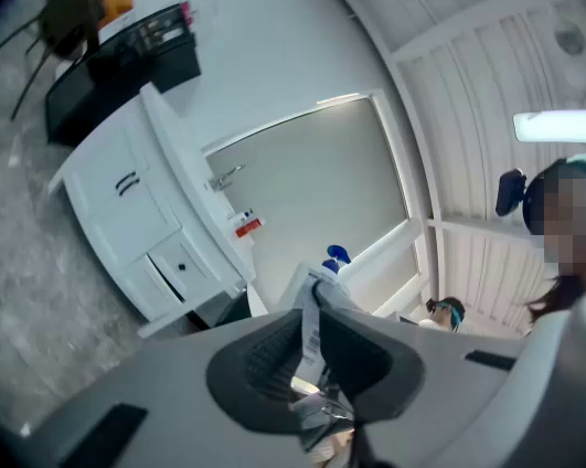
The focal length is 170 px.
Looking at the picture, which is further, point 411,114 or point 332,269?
point 411,114

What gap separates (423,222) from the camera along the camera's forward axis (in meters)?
1.818

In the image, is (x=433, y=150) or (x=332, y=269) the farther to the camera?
(x=433, y=150)

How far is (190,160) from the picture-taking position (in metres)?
0.766

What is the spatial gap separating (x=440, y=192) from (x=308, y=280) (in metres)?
2.281

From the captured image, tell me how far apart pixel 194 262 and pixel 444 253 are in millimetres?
2856

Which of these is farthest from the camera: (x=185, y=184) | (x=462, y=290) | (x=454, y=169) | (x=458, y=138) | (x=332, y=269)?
(x=462, y=290)

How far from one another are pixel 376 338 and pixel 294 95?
1.504m

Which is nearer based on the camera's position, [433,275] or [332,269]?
[332,269]

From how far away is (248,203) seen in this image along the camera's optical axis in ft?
4.373

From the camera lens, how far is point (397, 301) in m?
2.206

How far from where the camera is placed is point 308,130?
4.329 ft

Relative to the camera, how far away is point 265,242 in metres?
1.452

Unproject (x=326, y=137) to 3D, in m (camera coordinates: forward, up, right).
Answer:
(1.382, 0.901, 0.293)

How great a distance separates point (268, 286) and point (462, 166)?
2.433m

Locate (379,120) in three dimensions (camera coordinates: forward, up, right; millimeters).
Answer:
(1499, 1295, 953)

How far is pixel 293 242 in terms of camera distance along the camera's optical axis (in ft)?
5.039

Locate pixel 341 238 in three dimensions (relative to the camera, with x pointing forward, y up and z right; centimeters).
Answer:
(170.0, -5.5, 51.0)

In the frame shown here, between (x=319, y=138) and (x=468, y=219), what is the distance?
6.639ft

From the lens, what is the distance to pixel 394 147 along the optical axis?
1.569 meters

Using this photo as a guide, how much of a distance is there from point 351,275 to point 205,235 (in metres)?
1.467

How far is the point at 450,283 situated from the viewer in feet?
7.018

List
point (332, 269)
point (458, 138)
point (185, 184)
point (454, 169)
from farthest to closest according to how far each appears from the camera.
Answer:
point (454, 169)
point (458, 138)
point (185, 184)
point (332, 269)
